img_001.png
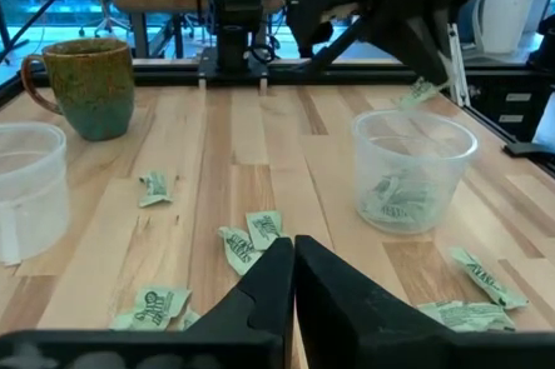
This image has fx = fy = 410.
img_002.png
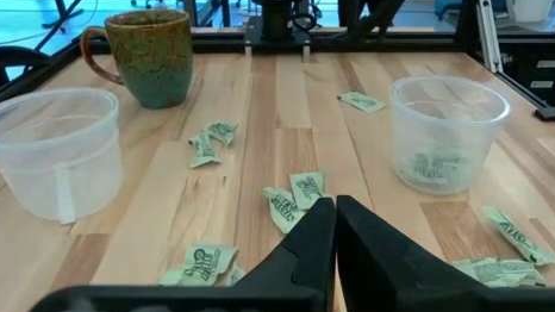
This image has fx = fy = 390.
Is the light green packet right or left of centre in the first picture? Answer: Left
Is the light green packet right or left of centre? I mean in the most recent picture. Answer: Right
